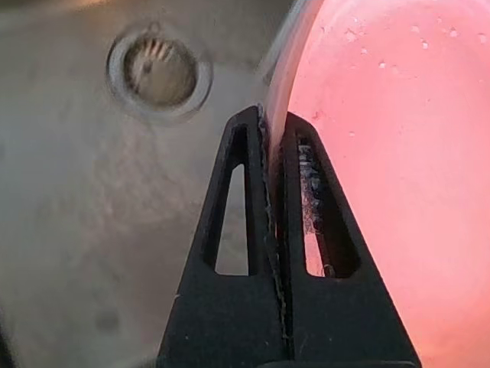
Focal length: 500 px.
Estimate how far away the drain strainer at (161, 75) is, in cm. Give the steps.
True span ≈ 11.2 cm
Edge pixels: (114, 42), (201, 103)
Apparent span = sqrt((201 - 114)^2 + (103 - 42)^2) = 106 px
Distance = focal length * true span / apparent span = 500 * 11.2 / 106 = 52.8 cm
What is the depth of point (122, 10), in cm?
53.6
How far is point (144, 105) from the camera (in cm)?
52.0
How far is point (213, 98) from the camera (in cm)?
54.8
